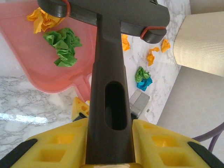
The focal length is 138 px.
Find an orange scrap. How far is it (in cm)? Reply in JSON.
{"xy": [42, 19], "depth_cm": 17.5}
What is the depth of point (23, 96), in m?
0.215
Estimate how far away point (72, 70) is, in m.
0.250
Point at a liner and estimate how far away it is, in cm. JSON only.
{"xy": [201, 42], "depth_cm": 52.4}
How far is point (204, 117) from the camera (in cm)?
70.2
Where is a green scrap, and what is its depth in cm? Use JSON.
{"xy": [63, 47], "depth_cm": 19.7}
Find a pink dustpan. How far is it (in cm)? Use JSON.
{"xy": [38, 70], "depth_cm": 21.3}
